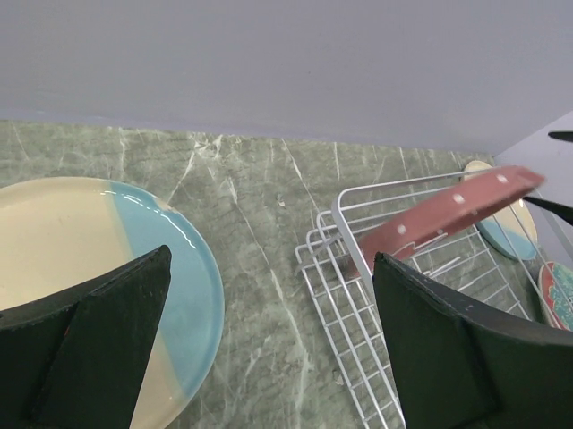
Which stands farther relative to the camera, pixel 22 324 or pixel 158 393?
pixel 158 393

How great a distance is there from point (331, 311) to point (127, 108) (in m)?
0.29

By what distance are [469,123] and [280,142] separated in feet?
1.19

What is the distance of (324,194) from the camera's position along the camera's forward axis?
0.45 meters

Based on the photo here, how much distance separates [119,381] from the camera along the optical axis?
10.5cm

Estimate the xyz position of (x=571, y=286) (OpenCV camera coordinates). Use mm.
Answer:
(533, 130, 645)

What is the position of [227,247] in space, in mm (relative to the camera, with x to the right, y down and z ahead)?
(-56, 30, 344)

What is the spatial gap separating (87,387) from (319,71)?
0.35 metres

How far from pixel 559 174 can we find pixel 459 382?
82.7 centimetres

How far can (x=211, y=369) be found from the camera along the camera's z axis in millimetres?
287

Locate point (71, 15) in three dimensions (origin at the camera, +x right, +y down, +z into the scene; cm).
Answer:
(-14.6, -13.8, 23.7)

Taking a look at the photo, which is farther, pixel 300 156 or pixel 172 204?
pixel 300 156

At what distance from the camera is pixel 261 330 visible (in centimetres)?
32.5

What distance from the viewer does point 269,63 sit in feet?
1.11

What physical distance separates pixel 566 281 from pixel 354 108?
1.774 ft

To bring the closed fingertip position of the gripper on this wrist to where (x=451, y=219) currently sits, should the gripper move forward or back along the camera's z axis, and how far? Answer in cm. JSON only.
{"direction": "forward", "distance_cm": 12.3}

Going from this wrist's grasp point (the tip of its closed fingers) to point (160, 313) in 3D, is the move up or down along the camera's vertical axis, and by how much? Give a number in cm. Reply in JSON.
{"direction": "down", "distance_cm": 2.1}

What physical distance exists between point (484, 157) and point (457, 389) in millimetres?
800

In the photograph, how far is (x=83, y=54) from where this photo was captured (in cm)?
26.5

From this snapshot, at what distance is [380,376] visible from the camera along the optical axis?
36.8 cm

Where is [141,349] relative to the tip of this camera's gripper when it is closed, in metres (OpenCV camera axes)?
(-0.044, 0.028, -0.029)

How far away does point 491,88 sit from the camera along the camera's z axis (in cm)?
51.1

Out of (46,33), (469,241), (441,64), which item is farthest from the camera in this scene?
(469,241)

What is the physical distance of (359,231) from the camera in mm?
447

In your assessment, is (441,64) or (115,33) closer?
(115,33)

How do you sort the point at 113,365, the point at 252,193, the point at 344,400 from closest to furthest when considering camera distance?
the point at 113,365 < the point at 344,400 < the point at 252,193

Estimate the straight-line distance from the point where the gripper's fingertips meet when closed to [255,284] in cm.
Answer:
20.0
